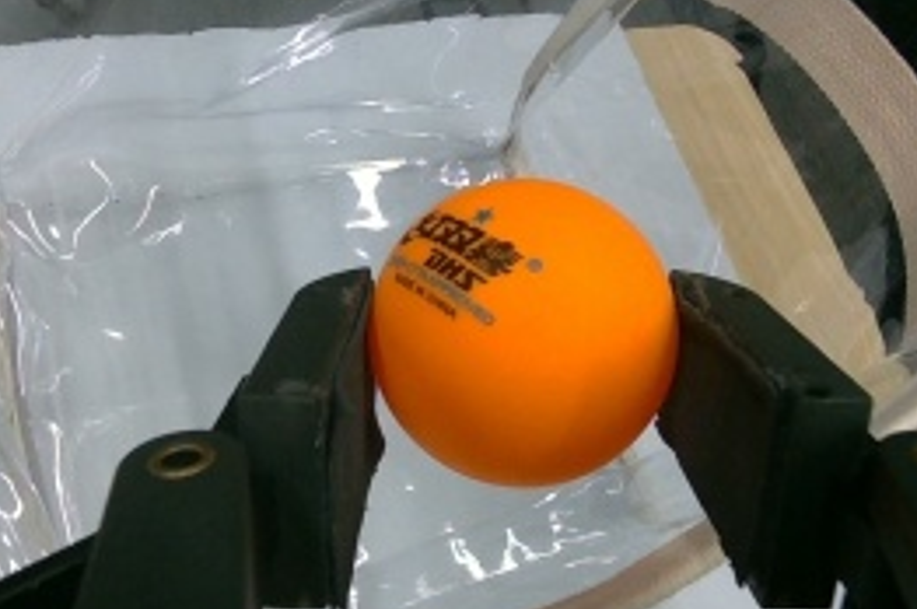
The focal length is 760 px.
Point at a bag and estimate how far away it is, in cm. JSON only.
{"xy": [127, 89], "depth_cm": 34.2}
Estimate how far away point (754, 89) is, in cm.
46.7
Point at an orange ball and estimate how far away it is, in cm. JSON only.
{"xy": [523, 313], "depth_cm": 7.0}
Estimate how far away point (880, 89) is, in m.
0.245
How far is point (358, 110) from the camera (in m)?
0.375
